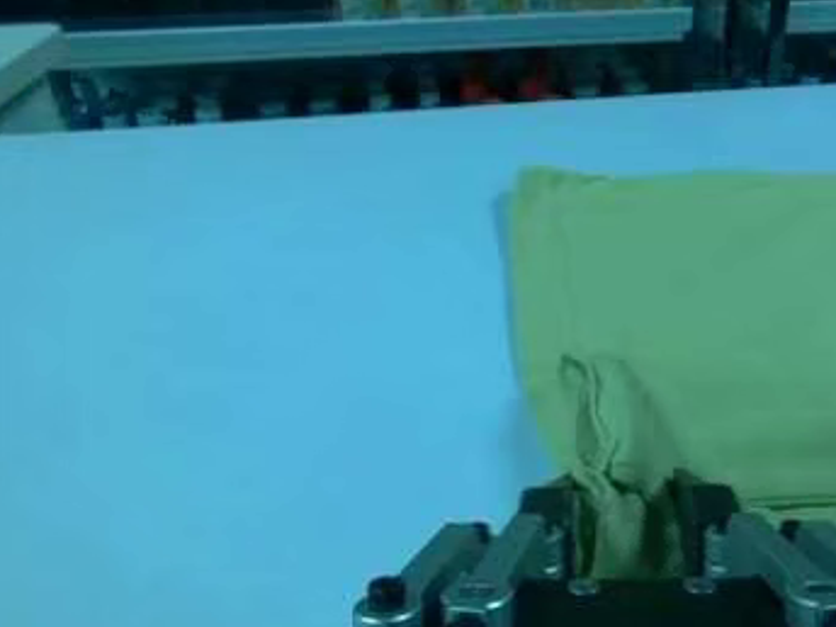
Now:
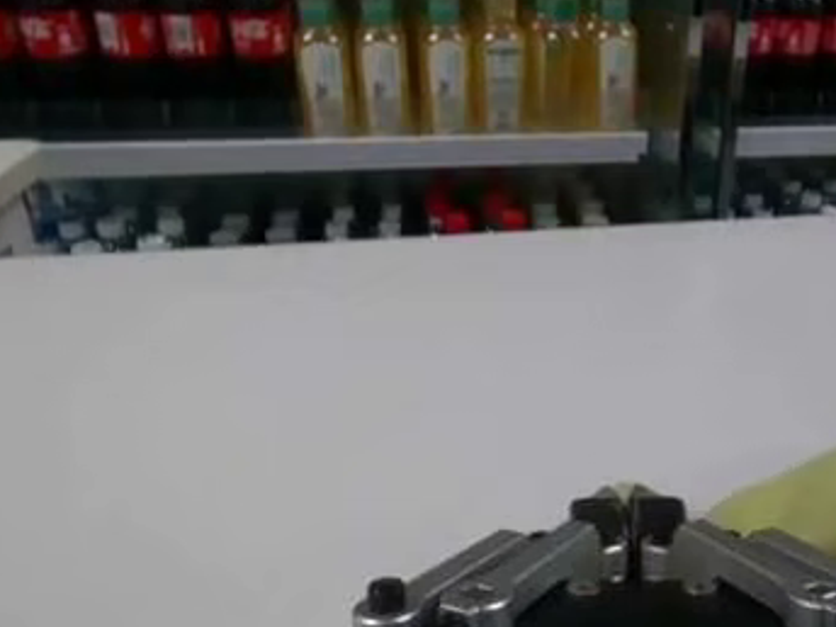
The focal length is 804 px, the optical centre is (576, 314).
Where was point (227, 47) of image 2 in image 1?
out of view
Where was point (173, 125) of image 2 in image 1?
[201, 9]
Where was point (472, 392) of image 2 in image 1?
[459, 262]
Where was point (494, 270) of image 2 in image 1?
[499, 142]
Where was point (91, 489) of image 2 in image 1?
[63, 355]
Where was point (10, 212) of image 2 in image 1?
[32, 96]
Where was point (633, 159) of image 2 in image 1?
[677, 37]
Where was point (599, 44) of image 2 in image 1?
out of view
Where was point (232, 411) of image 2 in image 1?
[211, 281]
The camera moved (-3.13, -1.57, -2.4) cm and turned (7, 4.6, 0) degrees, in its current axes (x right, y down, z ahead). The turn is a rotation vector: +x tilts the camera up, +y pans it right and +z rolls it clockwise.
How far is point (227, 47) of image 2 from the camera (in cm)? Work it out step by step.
Match in image 1: out of view, so can't triangulate
Estimated depth ≈ 92.8 cm
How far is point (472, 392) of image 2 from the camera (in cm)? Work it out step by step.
Match in image 1: (459, 262)
Lens distortion: small
Corrected for the turn = (459, 262) rotated by (-7, -4.6, 0) degrees = (392, 360)
Parallax in x = 392 - 472 = -80 px
Pixels from centre = 392 - 576 = -184 px
Depth = (focal length * move right - pixels from centre * move ahead) / parallax = (804 * (-3.13) - (-184) * (-2.4)) / (-80) = (-2516.52 - 441.6) / (-80) = -2958.12 / (-80) = 37.0 cm
